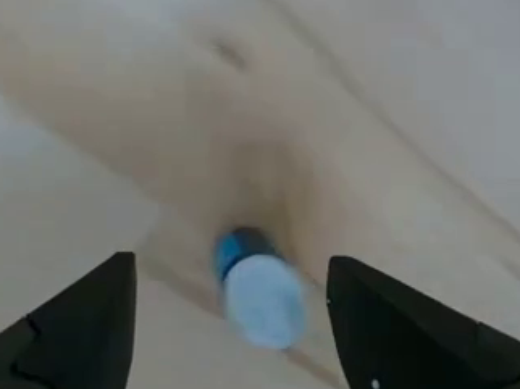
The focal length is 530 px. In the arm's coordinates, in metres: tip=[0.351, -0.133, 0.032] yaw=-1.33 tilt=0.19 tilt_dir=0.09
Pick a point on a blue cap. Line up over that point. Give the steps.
Blue cap: at (260, 294)
Going straight down, the gripper lands at: (222, 236)
Gap right in the image ≈ 0.008 m
Gap up in the image ≈ -0.010 m
Image right, in the arm's axes = (cos(yaw), sin(yaw)) = (cos(-1.33), sin(-1.33)) = (0.238, -0.971)
Image up, in the arm's axes = (-sin(yaw), cos(yaw)) = (0.971, 0.238)
Move = gap right × image right + gap up × image up = 0.008 × (0.238, -0.971) + (-0.010) × (0.971, 0.238) = (-0.008, -0.010) m
Target = tip + move = (0.351, -0.133) + (-0.008, -0.010) = (0.343, -0.143) m
Length of the move = √((-0.008)² + (-0.010)²) = 0.013 m
Lined up before moving (within 0.02 m)? 0.013 < 0.02, so yes
